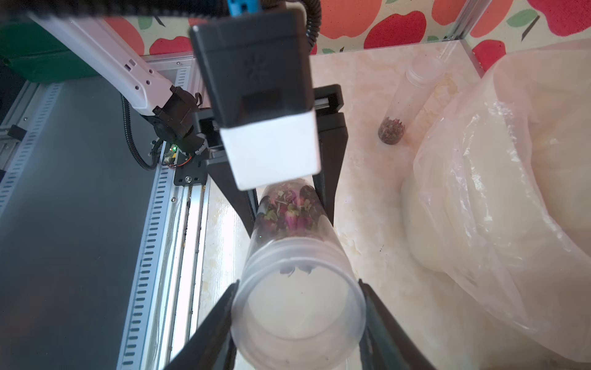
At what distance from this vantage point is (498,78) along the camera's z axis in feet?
0.657

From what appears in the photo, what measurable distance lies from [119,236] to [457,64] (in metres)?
0.911

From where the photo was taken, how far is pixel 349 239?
0.407 meters

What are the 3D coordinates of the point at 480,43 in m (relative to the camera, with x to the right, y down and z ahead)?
(0.518, -0.353, 0.581)

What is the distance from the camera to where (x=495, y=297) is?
0.183 metres

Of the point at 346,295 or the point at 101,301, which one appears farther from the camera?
the point at 101,301

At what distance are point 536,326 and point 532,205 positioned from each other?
0.098 metres

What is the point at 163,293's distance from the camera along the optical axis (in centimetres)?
38.8

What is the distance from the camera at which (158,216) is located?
1.467ft

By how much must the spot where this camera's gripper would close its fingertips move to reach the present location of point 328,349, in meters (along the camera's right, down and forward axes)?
(0.012, 0.013, -0.012)

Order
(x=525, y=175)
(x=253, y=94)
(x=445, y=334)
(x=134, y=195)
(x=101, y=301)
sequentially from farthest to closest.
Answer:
(x=134, y=195)
(x=101, y=301)
(x=445, y=334)
(x=525, y=175)
(x=253, y=94)

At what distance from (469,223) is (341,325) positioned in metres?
0.172

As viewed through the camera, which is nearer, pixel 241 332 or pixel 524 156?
pixel 241 332

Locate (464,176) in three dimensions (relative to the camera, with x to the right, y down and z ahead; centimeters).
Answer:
(16.0, -0.2, 19.7)

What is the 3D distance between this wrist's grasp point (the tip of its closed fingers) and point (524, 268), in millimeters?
194

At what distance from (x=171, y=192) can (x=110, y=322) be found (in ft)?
0.783

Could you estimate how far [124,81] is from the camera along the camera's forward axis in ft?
1.005

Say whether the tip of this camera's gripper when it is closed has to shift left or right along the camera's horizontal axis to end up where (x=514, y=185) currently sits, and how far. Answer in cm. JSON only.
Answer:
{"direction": "right", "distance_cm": 17.5}

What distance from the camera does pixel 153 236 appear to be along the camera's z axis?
43.1 centimetres

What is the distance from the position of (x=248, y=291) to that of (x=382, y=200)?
403 millimetres

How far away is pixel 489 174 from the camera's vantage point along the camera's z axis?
0.601ft

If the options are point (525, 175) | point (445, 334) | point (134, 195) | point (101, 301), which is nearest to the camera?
point (525, 175)

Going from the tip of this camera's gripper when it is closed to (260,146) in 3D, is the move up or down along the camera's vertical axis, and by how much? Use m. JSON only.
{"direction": "up", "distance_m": 0.060}

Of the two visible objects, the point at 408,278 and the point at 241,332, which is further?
the point at 408,278

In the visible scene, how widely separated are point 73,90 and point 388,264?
94.4cm

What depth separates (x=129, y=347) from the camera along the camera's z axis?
358 mm

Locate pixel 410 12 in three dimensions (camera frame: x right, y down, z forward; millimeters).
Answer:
(322, -437, 585)
